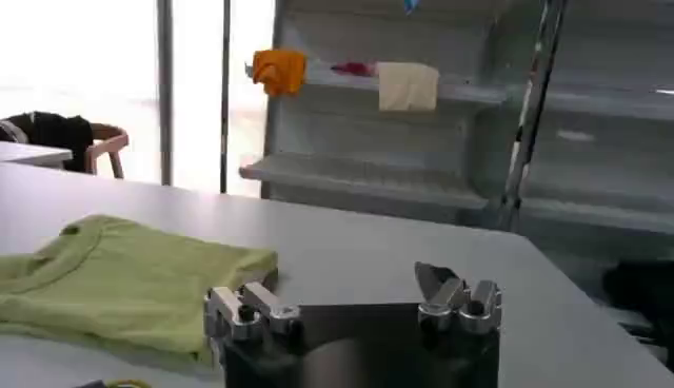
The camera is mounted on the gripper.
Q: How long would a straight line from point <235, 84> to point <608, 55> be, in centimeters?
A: That's roughly 161.9 cm.
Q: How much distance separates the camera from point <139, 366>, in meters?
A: Roughly 0.274 m from the viewpoint.
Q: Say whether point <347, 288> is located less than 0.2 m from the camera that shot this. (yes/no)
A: no
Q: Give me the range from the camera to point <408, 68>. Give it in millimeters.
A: It's about 1149 mm away.
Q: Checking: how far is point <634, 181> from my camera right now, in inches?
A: It's about 54.4 in away.
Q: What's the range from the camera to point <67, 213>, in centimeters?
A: Maybe 55.7 cm.
